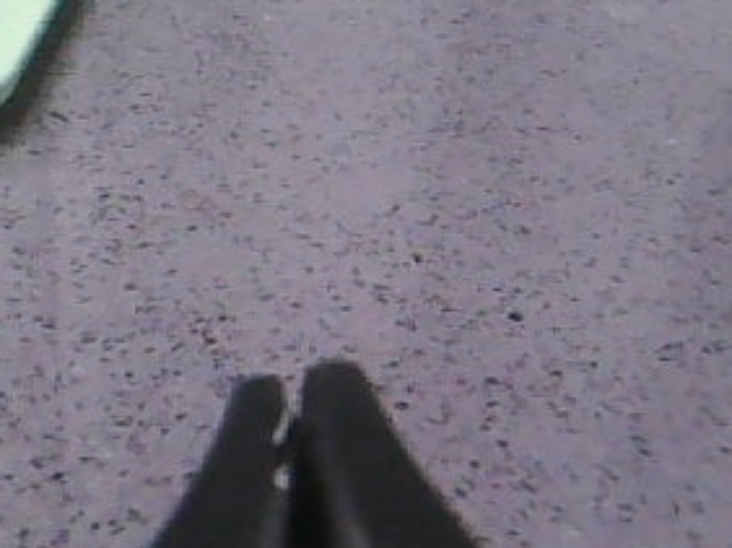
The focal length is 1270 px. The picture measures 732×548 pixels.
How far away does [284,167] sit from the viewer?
0.314m

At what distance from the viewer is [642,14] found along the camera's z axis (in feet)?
1.470

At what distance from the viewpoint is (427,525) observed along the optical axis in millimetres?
88

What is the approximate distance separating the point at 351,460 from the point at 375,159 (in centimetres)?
23.2

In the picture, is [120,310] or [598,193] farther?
[598,193]

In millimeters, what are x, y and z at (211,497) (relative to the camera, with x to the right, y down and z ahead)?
(-11, 16, 92)

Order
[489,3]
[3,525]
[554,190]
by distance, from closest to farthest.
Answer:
[3,525] → [554,190] → [489,3]

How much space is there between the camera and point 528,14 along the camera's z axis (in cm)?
43.0

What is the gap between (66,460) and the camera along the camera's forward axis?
218 millimetres

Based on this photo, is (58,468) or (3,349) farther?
(3,349)

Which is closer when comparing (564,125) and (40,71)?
(40,71)

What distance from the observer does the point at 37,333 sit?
24.4 centimetres

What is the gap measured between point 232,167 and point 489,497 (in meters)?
0.115

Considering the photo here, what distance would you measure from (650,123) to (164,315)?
0.580 ft

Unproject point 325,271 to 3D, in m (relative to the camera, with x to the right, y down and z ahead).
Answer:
(-0.009, -0.001, 0.279)

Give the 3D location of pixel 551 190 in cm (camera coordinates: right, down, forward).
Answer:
(4.7, -2.1, 32.8)

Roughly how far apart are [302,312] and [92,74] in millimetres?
113

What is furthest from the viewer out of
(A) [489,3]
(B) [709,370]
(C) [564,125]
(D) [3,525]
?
(A) [489,3]

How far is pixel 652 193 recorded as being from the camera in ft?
1.102

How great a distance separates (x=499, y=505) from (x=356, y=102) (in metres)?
0.152

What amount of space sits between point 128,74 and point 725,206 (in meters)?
0.161

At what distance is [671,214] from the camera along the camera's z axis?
328 millimetres

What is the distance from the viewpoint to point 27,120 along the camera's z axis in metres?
0.311
